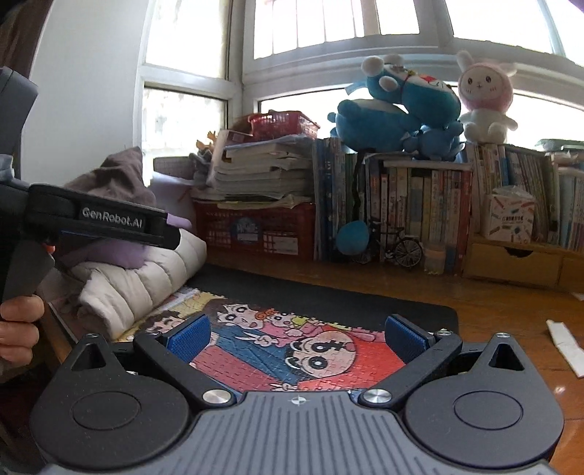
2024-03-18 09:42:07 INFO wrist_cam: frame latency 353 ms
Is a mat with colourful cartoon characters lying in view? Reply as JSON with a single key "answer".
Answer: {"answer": "yes"}
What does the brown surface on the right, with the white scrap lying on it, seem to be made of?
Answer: It seems to be made of wood.
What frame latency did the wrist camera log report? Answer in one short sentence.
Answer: The reported frame latency was 353 ms.
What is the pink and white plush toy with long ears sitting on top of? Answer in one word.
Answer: Books
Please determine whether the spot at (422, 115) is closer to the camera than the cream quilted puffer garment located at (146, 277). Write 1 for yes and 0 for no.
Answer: 0
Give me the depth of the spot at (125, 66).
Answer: ~43.6 cm
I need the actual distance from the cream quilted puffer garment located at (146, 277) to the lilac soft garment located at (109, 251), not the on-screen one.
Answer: ~6.3 cm
